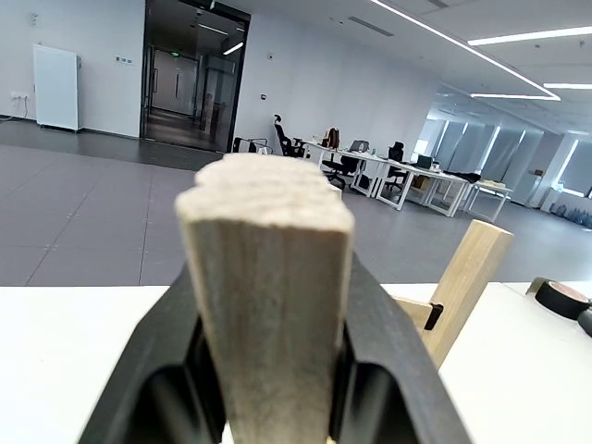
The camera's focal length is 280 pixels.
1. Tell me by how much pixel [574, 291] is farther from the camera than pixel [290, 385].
Approximately 66.8 cm.
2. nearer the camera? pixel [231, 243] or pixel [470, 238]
Pixel [231, 243].
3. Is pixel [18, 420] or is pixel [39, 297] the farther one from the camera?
Pixel [39, 297].
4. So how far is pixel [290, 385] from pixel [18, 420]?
Approximately 30.3 cm.
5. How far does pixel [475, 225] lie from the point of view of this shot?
Approximately 26.2 cm.
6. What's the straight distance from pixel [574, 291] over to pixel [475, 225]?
Approximately 75.5 cm.
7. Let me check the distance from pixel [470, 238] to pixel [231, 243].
Approximately 28.1 cm.
